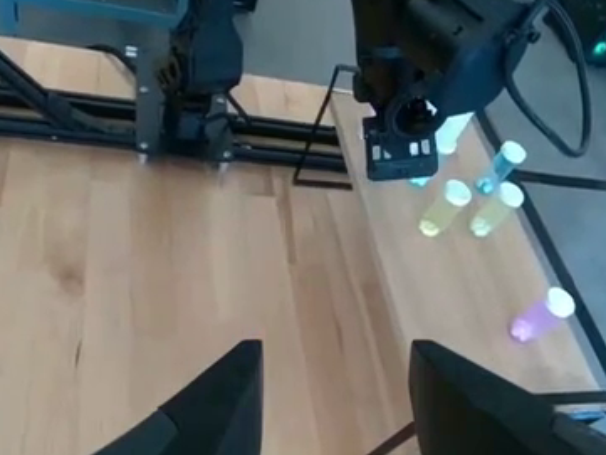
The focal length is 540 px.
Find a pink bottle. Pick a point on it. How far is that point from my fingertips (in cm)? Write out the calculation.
Where the fingertips would meet: at (328, 369), depth ≈ 10.9 cm
Pink bottle: at (556, 308), depth ≈ 47.0 cm
Ahead = object depth - fingertip depth = 47.0 - 10.9 = 36.1 cm
Right of the fingertips ≈ 23.5 cm
Down from the fingertips ≈ 0.8 cm
Distance = sqrt(ahead^2 + right^2 + down^2) = sqrt(36.1^2 + 23.5^2 + 0.8^2) = 43.1 cm
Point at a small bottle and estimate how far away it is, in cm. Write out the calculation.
Location: (455, 195)
Edges: (421, 232), (464, 185)
Apparent size = sqrt((464 - 421)^2 + (232 - 185)^2) = 64 px
Actual size ≈ 6.4 cm
Depth = focal length * actual size / apparent size = 540 * 6.4 / 64 = 54.0 cm
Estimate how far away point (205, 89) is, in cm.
64.6
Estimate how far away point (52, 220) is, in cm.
61.3
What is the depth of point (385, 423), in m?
0.592
